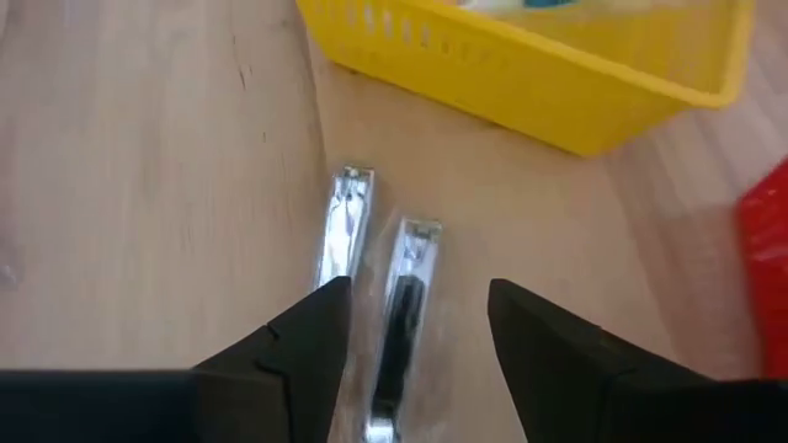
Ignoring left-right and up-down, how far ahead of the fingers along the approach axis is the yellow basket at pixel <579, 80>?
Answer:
Around 3 centimetres
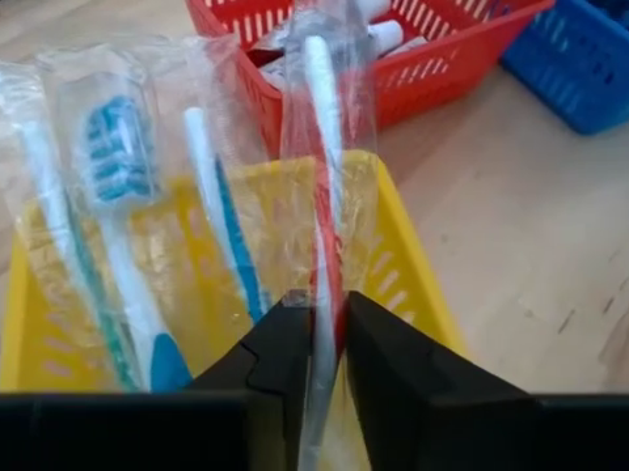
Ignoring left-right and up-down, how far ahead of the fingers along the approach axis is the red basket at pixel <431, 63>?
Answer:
Around 10 centimetres
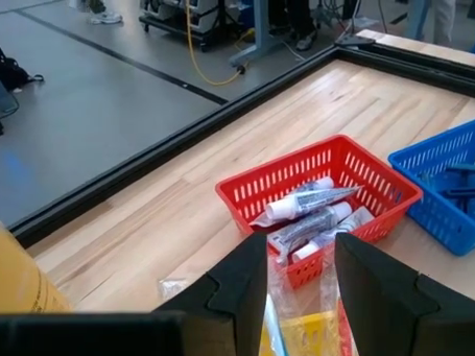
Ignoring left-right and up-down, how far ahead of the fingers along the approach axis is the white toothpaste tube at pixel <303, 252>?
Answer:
Around 15 centimetres
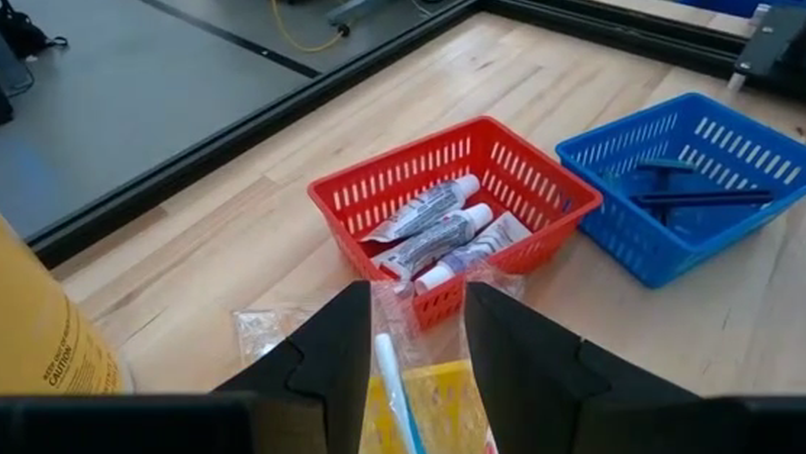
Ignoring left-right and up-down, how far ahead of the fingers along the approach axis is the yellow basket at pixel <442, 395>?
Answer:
Around 7 centimetres
